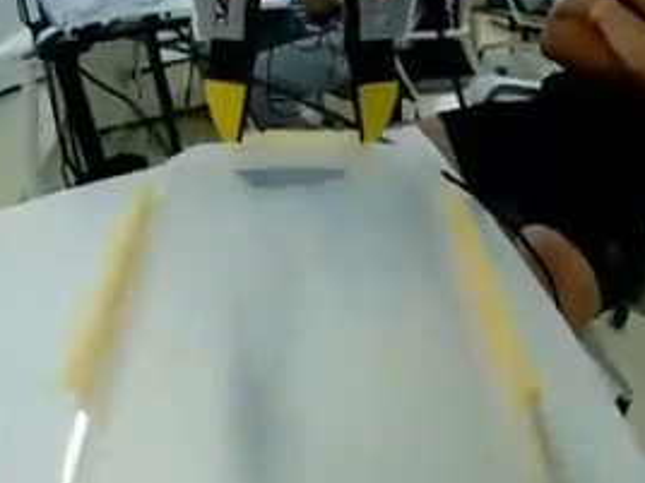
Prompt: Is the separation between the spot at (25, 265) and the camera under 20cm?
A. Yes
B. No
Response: B

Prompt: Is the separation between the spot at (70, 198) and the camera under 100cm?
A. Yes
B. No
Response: A

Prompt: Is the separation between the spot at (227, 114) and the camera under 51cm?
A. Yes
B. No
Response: A

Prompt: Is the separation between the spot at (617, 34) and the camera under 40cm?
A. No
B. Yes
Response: A

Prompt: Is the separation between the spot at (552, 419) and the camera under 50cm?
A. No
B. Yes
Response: B

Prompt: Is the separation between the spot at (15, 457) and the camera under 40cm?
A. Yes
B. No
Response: A

